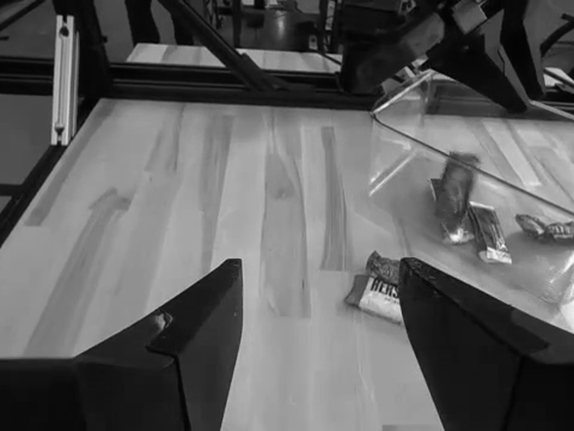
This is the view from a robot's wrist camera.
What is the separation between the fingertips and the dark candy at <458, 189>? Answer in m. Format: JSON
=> {"estimate_m": 0.282}
